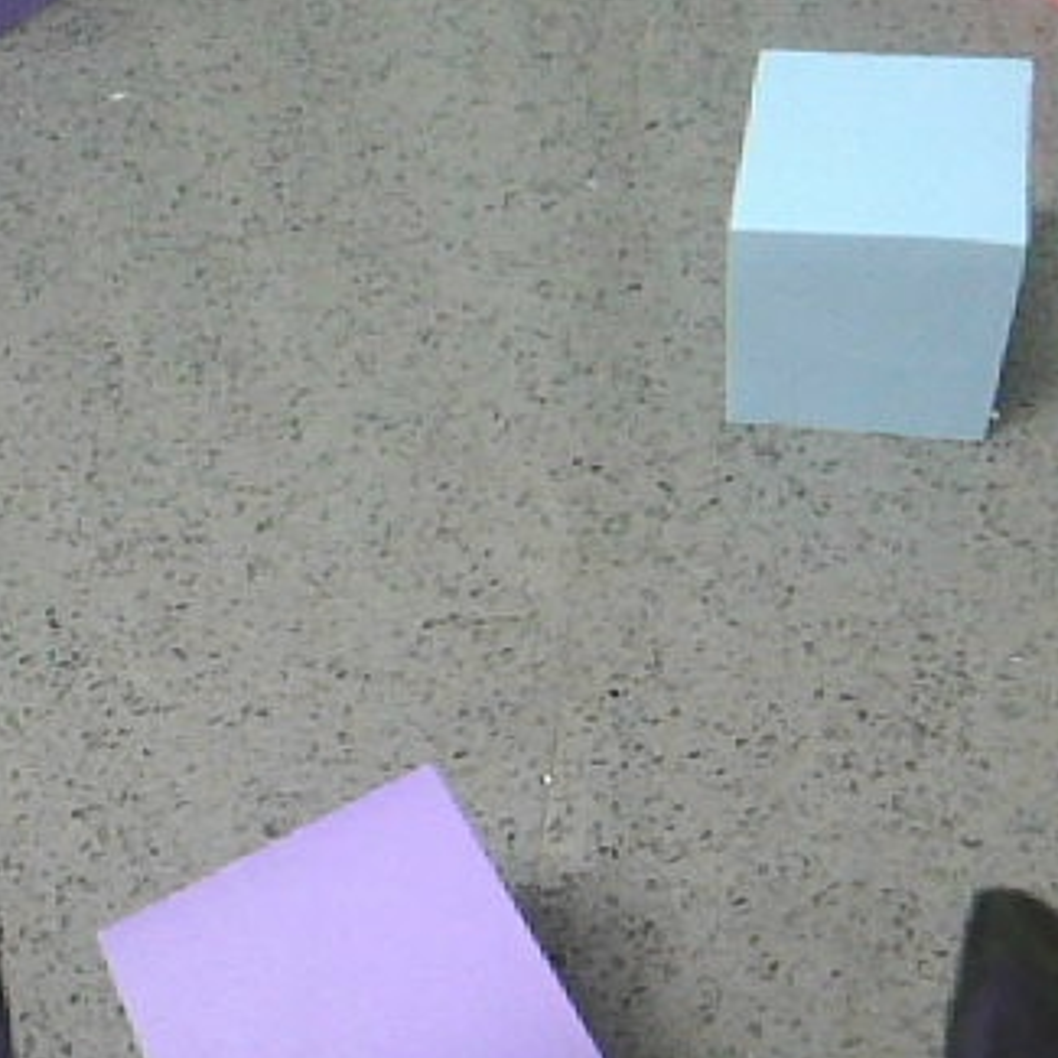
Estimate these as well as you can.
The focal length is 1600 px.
Measure the blue block at (883, 190) for me, longest side. Answer in metres. Leave out the unit.
Answer: 0.083
Tell me the width of the blue block at (883, 190) in the real world. Answer in metres. Leave out the unit.
Answer: 0.059
